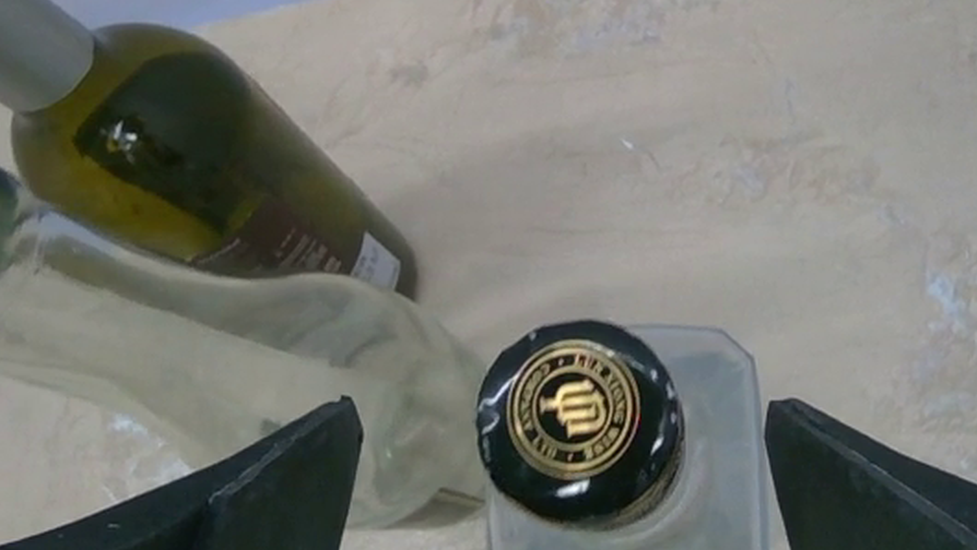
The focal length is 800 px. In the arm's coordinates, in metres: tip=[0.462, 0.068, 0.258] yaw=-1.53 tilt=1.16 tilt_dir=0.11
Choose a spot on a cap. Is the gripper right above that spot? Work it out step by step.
Cap: at (579, 419)
Where the gripper would land: (561, 413)
Offset right in the image ≈ 0.009 m
Offset up in the image ≈ -0.007 m
Image right, in the arm's axes = (cos(yaw), sin(yaw)) = (cos(-1.53), sin(-1.53)) = (0.041, -0.999)
Image up, in the arm's axes = (-sin(yaw), cos(yaw)) = (0.999, 0.041)
Move = offset right · image right + offset up · image up = 0.009 · (0.041, -0.999) + (-0.007) · (0.999, 0.041) = (-0.007, -0.009) m
Goal = tip + move = (0.462, 0.068) + (-0.007, -0.009) = (0.455, 0.059) m
Length of the move = √((-0.007)² + (-0.009)²) = 0.011 m
Lined up (within 0.02 m)? 0.011 < 0.02, so yes
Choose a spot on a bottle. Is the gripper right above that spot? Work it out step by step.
Bottle: at (161, 150)
Where the gripper would land: (561, 413)
Offset right in the image ≈ -0.125 m
Offset up in the image ≈ 0.086 m
Image right, in the arm's axes = (cos(yaw), sin(yaw)) = (cos(-1.53), sin(-1.53)) = (0.041, -0.999)
Image up, in the arm's axes = (-sin(yaw), cos(yaw)) = (0.999, 0.041)
Move = offset right · image right + offset up · image up = -0.125 · (0.041, -0.999) + 0.086 · (0.999, 0.041) = (0.081, 0.128) m
Goal = tip + move = (0.462, 0.068) + (0.081, 0.128) = (0.543, 0.196) m
Length of the move = √(0.081² + 0.128²) = 0.151 m
Lined up (within 0.02 m)? 0.151 ≥ 0.02, so no
